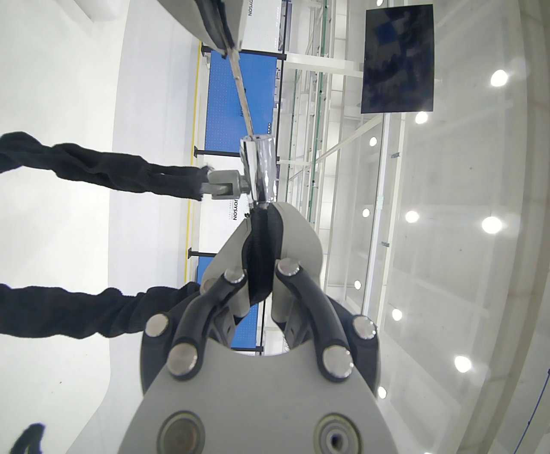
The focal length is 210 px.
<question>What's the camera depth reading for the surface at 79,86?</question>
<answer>The camera is 0.29 m from the surface at 79,86.</answer>
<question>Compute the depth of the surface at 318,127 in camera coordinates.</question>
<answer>4.72 m from the camera.</answer>
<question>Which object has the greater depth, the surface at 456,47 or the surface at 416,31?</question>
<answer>The surface at 456,47 is further away.</answer>
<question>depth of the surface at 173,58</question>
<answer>The camera is 1.82 m from the surface at 173,58.</answer>
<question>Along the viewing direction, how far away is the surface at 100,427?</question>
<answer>About 1.19 m.</answer>
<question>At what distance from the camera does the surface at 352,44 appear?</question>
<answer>Looks like 3.53 m.</answer>
